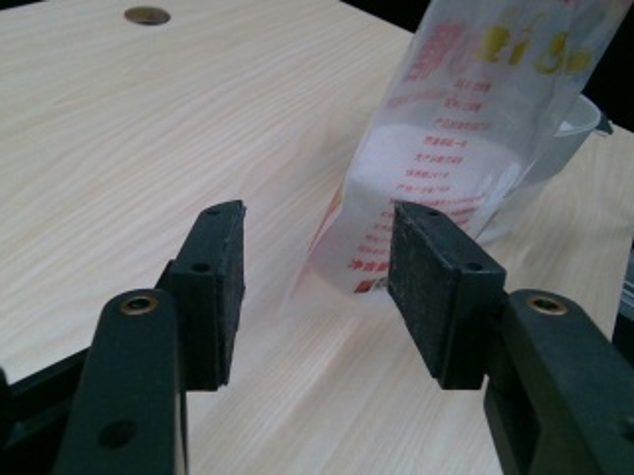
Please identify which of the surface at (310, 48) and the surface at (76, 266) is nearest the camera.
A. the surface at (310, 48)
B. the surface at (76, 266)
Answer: B
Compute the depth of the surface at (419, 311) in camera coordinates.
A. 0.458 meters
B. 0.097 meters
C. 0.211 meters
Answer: B
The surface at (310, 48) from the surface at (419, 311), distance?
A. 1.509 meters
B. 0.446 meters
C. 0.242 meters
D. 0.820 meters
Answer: B
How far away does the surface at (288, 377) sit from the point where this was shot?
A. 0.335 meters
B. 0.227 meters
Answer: B
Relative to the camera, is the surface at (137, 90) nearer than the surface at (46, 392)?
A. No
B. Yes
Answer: A
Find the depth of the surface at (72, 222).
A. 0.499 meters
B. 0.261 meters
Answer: B
